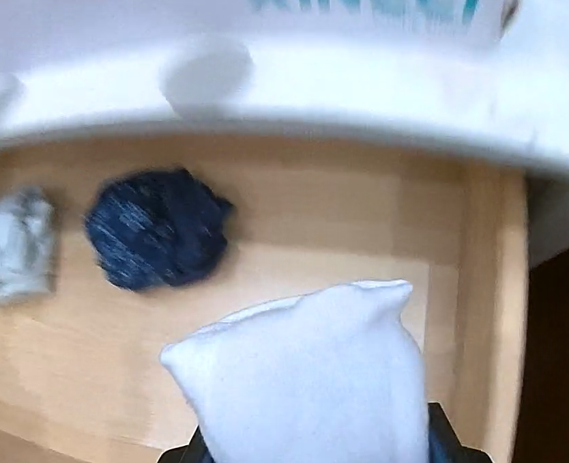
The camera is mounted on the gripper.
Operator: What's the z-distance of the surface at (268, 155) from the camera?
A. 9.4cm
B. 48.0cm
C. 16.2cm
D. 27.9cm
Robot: D
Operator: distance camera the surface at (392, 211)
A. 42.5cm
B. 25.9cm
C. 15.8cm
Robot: B
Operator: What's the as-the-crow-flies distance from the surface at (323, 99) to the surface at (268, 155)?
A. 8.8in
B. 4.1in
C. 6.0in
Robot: C
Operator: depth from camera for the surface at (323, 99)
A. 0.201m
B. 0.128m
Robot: B
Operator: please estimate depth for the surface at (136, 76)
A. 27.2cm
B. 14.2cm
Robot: B
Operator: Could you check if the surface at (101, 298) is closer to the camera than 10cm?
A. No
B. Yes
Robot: A
